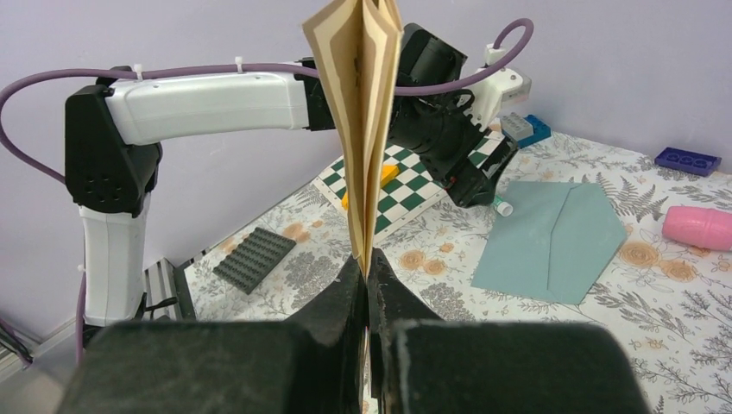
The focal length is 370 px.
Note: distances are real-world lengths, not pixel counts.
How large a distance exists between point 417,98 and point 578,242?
0.288 m

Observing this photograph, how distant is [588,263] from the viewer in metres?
0.457

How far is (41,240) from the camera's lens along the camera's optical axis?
0.708 meters

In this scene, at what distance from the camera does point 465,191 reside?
1.487 feet

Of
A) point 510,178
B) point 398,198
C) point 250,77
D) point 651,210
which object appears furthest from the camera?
point 398,198

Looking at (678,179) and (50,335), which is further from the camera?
(50,335)

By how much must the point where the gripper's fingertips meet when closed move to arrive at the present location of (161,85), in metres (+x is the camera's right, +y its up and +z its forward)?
(-0.195, 0.137, 0.200)

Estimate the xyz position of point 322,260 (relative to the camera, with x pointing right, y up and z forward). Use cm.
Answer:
(-8.1, -8.4, 64.5)

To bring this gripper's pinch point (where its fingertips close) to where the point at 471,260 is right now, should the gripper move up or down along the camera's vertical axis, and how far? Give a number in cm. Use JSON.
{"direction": "down", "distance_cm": 5.2}

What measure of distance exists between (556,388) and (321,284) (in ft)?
1.933

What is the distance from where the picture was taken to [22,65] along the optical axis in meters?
0.600

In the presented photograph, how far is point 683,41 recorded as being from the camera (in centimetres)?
44.5

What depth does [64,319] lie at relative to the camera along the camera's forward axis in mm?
788

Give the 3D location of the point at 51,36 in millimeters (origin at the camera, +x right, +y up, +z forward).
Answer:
(-520, 286, 604)

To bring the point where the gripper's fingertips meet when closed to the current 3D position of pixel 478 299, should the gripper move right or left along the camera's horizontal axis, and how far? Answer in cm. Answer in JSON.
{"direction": "right", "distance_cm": 14.0}

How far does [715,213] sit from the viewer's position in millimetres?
402

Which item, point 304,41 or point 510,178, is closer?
point 510,178

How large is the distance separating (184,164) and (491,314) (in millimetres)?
677

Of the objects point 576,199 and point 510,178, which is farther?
point 510,178

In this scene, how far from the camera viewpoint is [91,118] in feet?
1.094

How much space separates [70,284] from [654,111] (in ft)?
3.585

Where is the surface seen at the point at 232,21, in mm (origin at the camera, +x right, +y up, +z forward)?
(-270, 374, 730)

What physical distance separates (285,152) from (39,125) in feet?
1.482

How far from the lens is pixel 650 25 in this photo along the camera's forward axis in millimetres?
461

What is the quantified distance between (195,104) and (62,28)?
46.6 centimetres

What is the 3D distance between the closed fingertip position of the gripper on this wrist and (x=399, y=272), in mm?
421

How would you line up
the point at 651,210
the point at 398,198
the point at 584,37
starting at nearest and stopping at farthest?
1. the point at 651,210
2. the point at 584,37
3. the point at 398,198
